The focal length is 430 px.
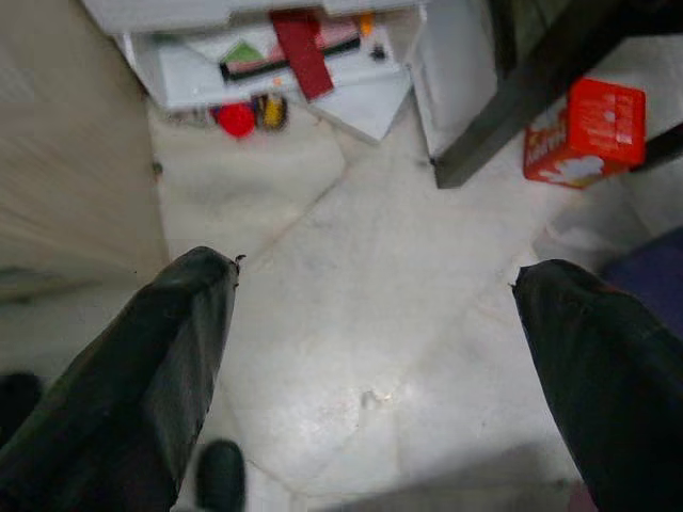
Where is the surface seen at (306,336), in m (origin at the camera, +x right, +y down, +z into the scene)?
(-0.052, 0.123, 0.645)

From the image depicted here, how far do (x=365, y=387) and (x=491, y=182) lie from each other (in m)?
0.390

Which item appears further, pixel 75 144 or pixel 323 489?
pixel 323 489

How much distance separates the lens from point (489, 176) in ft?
2.378

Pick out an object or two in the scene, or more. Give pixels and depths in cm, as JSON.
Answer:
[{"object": "small red box", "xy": [586, 130], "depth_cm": 61.6}, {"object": "dark stool leg", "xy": [512, 118], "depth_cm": 49.1}]

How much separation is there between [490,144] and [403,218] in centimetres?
18.9

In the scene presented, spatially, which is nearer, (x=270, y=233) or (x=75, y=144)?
(x=75, y=144)

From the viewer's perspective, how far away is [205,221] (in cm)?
64.7

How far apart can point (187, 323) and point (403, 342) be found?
62.0 centimetres

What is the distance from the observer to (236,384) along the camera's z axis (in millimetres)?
622

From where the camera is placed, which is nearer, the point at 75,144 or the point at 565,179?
the point at 75,144

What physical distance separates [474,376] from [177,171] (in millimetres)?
549

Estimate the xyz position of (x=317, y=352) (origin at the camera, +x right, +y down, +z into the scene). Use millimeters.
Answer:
(-36, 147, 645)

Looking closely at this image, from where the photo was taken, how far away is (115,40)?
0.525 metres

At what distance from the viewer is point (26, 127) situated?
0.323 metres

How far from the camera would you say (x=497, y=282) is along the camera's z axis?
0.700 meters

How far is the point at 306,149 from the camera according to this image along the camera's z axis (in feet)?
2.238

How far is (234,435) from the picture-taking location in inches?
23.97
